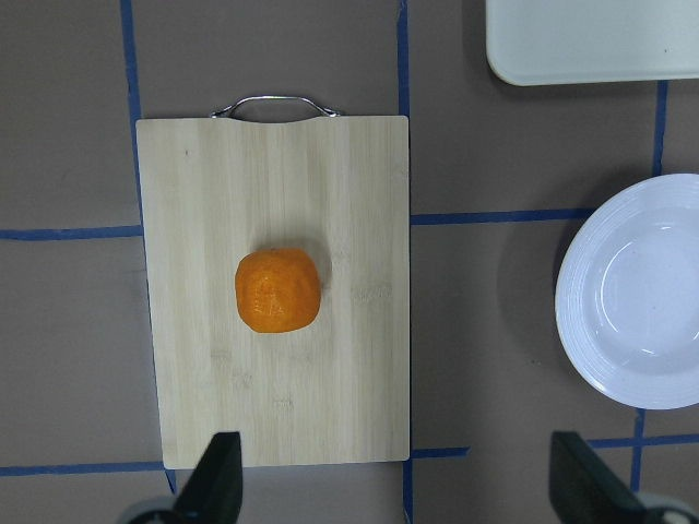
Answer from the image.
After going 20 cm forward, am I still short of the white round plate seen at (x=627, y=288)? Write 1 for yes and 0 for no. 1
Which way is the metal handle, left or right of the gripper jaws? Left
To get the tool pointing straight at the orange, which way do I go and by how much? Left 7.3 cm, up 1.5 cm
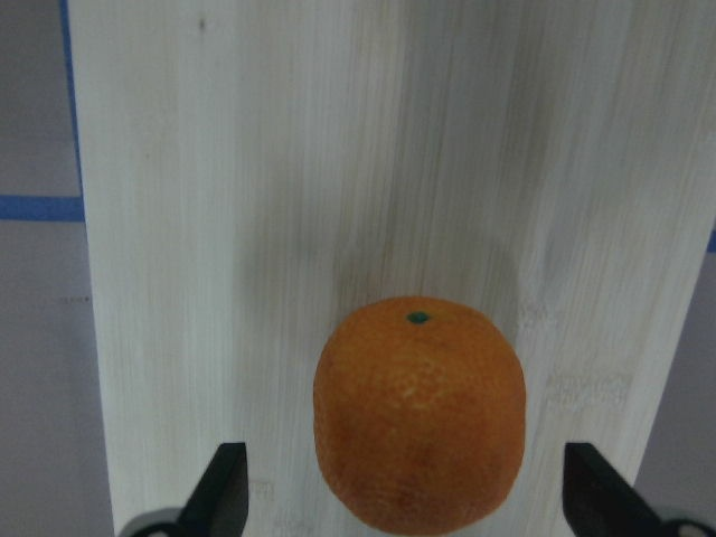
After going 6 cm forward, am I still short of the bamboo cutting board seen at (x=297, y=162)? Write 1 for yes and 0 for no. 0
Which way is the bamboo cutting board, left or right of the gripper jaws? Left
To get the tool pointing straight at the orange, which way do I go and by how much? Right 0.4 cm, up 2.6 cm
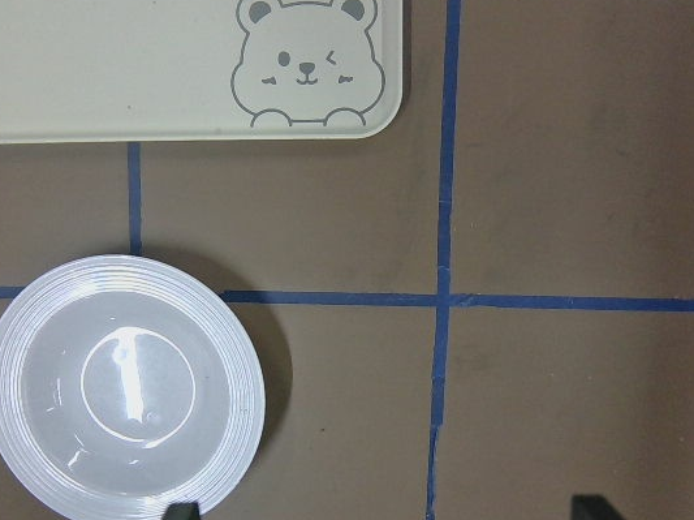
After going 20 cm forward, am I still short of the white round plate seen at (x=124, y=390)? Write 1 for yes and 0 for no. 1
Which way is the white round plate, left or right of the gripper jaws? Left
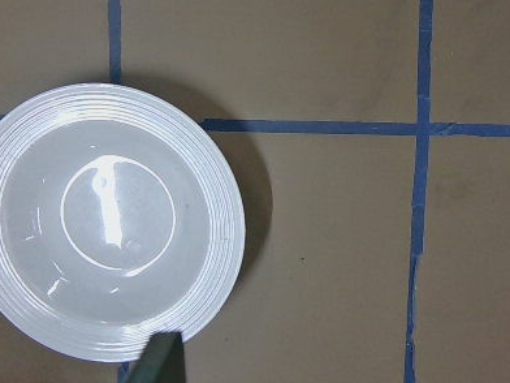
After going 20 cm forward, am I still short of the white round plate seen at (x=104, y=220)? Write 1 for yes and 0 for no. 1
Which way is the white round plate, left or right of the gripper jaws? Left
